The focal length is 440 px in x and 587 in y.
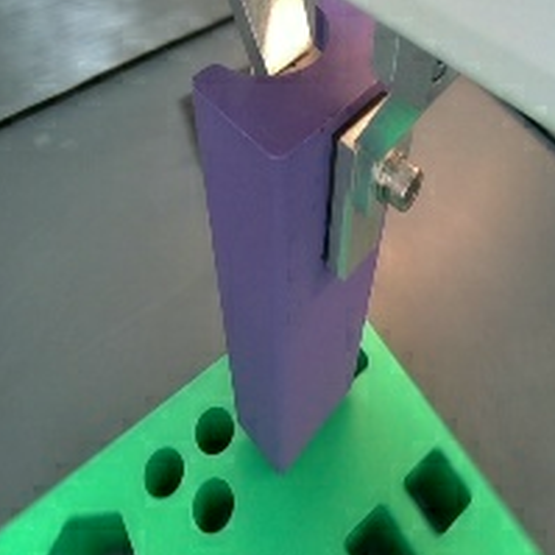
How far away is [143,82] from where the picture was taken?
1.651ft

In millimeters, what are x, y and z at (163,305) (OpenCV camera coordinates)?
(-91, 17, 352)

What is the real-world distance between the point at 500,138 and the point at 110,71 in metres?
0.423

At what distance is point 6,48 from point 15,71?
0.060 feet

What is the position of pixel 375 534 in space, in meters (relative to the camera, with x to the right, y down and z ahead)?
(0.056, 0.111, 0.243)

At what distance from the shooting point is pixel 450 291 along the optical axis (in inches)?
13.18

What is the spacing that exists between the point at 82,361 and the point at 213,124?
0.260 metres

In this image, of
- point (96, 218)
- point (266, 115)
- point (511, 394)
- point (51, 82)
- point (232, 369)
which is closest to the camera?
point (266, 115)

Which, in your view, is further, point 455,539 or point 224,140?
point 455,539

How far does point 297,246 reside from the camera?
129 millimetres

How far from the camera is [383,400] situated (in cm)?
24.4

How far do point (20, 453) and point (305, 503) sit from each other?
0.207 m

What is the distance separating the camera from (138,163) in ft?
1.438

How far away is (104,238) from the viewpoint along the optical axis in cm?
39.2

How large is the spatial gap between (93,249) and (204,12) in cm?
27.6

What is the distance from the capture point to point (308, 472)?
0.747 ft

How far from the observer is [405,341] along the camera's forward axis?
1.040 ft

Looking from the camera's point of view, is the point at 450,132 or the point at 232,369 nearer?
the point at 232,369

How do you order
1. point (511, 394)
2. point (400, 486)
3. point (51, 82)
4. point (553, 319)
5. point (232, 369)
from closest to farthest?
point (232, 369)
point (400, 486)
point (511, 394)
point (553, 319)
point (51, 82)

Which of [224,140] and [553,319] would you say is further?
[553,319]

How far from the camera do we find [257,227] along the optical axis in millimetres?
127

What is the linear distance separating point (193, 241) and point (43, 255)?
133 mm

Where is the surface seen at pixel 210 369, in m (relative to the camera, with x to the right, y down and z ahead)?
(-0.040, 0.042, 0.263)
